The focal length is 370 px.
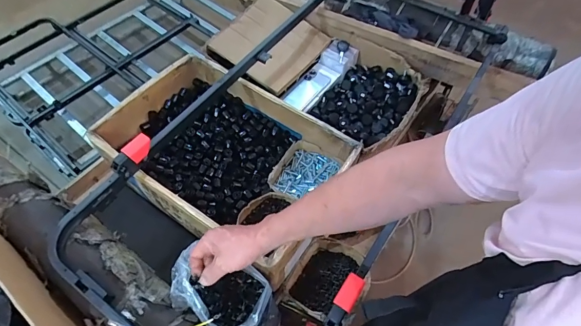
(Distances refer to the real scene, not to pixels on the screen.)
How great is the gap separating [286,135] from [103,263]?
517 mm

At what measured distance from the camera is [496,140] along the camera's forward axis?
35.2 centimetres

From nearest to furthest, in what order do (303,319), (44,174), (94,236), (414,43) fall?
(94,236)
(303,319)
(414,43)
(44,174)

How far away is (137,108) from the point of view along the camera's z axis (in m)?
0.919

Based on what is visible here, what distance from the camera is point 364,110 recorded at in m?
0.987

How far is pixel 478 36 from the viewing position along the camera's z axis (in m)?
0.967

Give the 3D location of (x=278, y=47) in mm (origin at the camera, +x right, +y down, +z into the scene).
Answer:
(-35, -345, 1105)

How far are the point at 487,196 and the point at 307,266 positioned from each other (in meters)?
0.533

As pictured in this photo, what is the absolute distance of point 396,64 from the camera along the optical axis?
1061 millimetres

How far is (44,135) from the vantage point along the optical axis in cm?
176.1

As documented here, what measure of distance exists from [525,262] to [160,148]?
832mm

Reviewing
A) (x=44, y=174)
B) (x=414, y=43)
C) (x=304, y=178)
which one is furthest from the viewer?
(x=44, y=174)

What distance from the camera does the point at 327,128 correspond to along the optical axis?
0.848 meters

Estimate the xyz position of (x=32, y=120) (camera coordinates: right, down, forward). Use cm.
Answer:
(-123.4, -20.2, 174.6)

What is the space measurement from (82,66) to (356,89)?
1.984 m

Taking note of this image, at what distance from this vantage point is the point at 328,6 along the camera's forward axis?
3.933 ft

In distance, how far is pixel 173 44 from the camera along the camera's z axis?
7.816 feet

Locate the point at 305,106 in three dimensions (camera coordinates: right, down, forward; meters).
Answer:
(0.041, -0.160, 1.041)

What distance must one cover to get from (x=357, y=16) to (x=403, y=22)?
0.150 meters

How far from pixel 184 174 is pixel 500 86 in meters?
0.871

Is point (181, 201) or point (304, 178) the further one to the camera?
point (304, 178)

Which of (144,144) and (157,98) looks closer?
(144,144)
